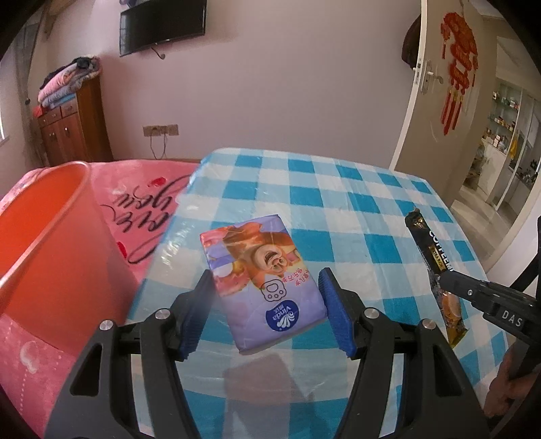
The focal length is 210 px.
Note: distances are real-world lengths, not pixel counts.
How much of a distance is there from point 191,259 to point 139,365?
146 mm

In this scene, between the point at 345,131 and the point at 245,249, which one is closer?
the point at 245,249

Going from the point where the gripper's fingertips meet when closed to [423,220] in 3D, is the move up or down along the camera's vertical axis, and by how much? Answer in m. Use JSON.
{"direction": "up", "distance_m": 0.035}

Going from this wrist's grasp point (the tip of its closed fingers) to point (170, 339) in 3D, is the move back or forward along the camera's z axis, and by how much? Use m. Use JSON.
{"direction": "back", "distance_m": 0.067}

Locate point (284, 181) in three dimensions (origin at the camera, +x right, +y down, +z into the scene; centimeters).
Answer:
(3.3, -7.3, 38.7)

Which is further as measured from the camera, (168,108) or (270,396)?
(168,108)

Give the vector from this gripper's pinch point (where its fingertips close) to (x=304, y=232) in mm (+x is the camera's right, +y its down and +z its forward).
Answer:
(52, -18, 162)

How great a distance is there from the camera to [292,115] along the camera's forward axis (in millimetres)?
1288

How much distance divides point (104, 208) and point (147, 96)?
130.2cm

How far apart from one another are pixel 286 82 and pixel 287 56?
0.190 m

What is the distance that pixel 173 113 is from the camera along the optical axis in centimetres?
131.5

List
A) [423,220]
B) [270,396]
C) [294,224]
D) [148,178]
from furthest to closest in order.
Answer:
[148,178] → [294,224] → [423,220] → [270,396]

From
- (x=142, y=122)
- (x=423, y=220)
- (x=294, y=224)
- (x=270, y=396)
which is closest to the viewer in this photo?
(x=270, y=396)

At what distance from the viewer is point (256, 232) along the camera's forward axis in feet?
0.402

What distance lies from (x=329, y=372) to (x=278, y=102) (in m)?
1.430

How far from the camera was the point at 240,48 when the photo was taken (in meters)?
0.984

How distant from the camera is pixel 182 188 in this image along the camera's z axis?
52.9 centimetres

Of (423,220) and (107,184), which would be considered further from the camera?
(107,184)

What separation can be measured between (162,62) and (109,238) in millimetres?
1552

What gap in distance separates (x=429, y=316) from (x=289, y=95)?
1382 millimetres

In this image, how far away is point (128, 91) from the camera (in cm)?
116.2

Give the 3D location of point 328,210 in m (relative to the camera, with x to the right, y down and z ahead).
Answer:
(0.100, -0.016, 0.333)

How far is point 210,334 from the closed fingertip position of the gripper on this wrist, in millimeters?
109

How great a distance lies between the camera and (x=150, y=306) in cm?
19.0

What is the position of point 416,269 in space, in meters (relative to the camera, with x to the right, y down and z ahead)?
(0.224, 0.074, 0.247)

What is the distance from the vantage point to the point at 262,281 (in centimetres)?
10.4

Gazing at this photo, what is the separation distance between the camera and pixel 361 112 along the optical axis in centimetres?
119.3
